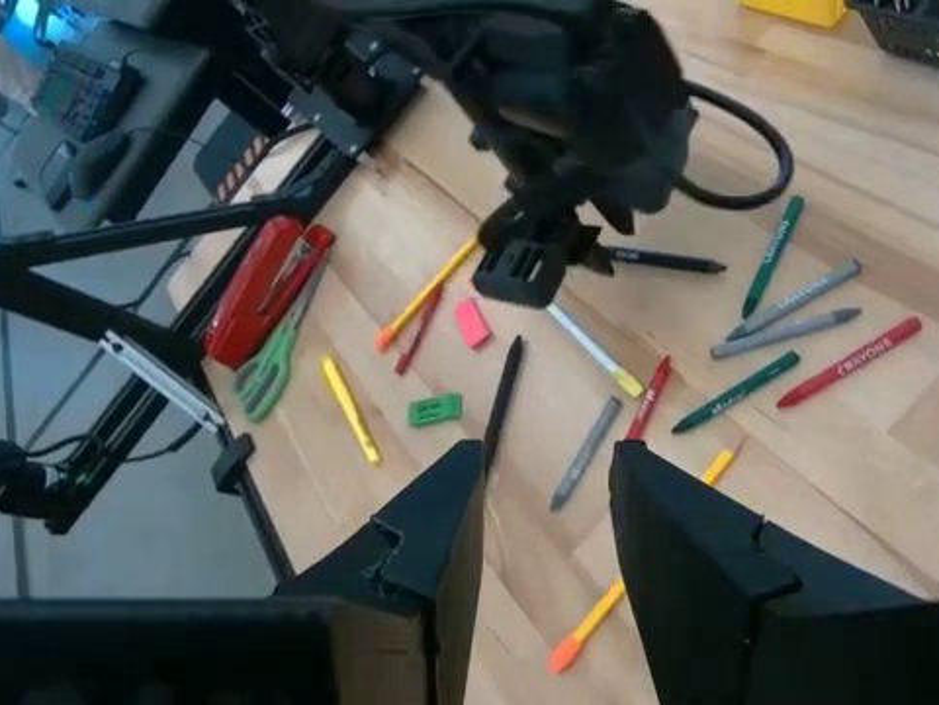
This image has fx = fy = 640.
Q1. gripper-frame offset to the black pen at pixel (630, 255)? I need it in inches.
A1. right 3.6 in; down 1.5 in; forward 14.5 in

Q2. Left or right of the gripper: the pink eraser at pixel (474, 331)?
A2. left

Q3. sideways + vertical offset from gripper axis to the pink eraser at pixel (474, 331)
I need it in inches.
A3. left 1.1 in; down 4.3 in

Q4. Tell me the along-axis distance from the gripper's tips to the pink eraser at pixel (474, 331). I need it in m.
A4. 0.403 m

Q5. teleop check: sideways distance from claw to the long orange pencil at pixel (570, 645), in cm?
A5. right 3.6 cm

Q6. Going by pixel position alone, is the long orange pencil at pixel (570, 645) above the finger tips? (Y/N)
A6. N

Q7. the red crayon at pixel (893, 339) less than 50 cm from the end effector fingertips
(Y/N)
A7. Y

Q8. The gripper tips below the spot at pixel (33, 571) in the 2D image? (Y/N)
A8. N

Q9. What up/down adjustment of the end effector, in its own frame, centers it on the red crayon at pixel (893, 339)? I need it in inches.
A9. down 2.3 in

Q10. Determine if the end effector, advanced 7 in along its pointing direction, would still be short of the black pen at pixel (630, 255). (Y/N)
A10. Y

